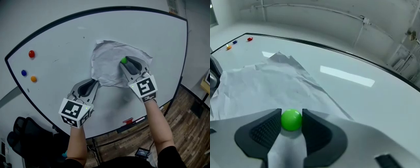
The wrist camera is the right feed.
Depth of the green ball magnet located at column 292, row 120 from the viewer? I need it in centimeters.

I'd estimate 10.2 cm.

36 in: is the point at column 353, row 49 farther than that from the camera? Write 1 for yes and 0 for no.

1

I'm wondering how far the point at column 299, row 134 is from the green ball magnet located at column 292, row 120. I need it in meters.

They're about 0.021 m apart.

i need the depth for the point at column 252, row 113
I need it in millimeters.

Looks like 99 mm.

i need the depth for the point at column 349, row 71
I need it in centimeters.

Looks like 19.2 cm.

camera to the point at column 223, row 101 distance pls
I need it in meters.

It's about 0.091 m away.

